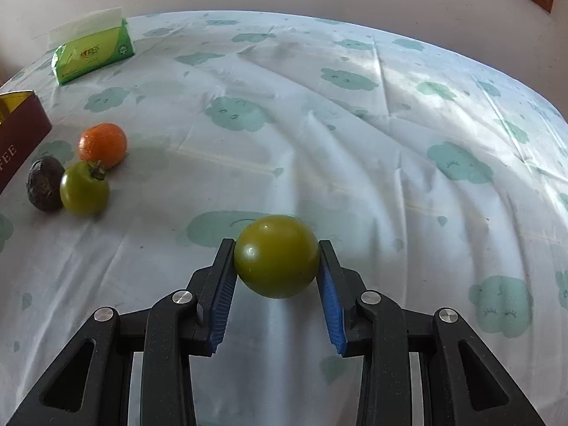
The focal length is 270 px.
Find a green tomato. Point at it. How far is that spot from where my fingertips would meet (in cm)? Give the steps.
Where the fingertips would meet: pixel (277, 250), depth ≈ 12.9 cm
Green tomato: pixel (277, 250), depth ≈ 9.6 cm
Ahead = object depth − fingertip depth = 9.6 − 12.9 = -3.3 cm
Right of the fingertips ≈ 0.0 cm
Down from the fingertips ≈ -0.9 cm
Total distance = √(ahead² + right² + down²) = √((-3.3)² + 0.0² + (-0.9)²) = 3.4 cm
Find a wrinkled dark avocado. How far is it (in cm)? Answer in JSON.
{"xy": [46, 172], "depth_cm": 14.0}
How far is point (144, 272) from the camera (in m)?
0.128
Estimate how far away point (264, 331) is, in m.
0.111
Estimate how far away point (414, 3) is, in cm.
51.7
